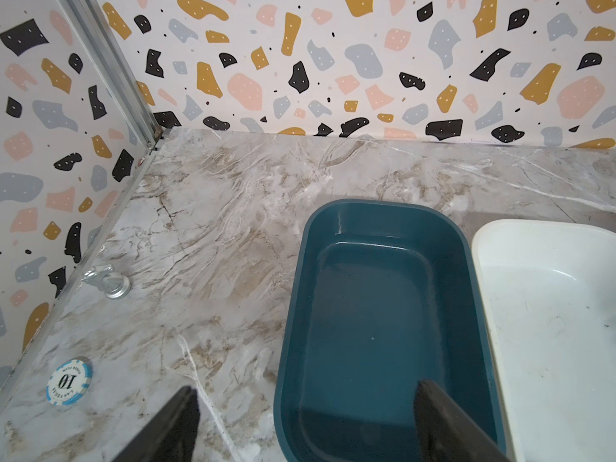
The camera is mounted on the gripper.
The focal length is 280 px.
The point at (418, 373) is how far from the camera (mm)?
Close to 271 millimeters.
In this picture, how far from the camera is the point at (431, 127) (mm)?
I'd say 476 millimeters.
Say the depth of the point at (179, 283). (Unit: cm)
Its depth is about 33.8 centimeters.
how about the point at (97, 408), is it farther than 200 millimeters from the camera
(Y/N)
Y
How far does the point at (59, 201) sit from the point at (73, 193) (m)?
About 0.022 meters, straight-line.
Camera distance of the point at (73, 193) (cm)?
Estimated at 39.7 centimeters.
